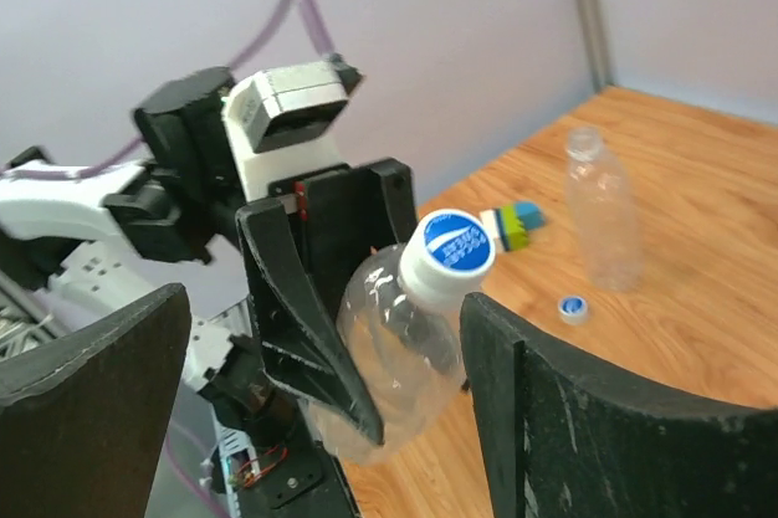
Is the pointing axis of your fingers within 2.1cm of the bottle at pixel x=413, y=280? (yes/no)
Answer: no
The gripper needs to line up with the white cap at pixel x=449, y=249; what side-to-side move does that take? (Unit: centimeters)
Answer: right: 4.4
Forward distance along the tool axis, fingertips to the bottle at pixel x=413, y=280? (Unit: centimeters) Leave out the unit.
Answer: 3.3
